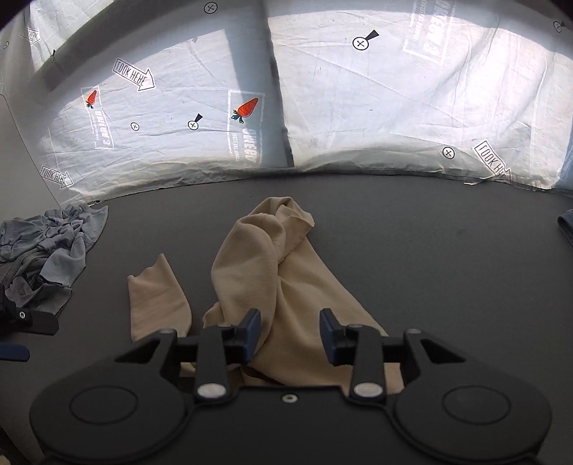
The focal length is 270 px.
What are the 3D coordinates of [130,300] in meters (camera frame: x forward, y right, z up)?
(0.369, -0.261, -0.084)

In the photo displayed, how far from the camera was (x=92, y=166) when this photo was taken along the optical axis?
659 millimetres

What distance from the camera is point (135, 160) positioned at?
2.154 feet

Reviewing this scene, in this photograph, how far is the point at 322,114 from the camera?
1.600 ft

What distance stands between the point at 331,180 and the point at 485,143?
0.377 meters

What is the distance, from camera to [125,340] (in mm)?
321

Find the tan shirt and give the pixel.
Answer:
[286,286]

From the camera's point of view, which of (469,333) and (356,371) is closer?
(356,371)

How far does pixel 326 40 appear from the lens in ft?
1.219

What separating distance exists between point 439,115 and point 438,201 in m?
0.189

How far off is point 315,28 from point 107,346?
2.081ft

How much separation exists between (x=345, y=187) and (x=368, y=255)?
0.193 meters

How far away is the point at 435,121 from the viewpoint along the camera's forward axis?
45.4 centimetres

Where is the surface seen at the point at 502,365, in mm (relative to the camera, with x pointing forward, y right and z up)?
(216, 243, -135)

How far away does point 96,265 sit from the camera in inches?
18.29

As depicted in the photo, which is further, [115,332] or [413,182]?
[413,182]

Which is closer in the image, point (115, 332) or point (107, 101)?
point (115, 332)

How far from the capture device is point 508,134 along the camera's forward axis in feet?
1.346
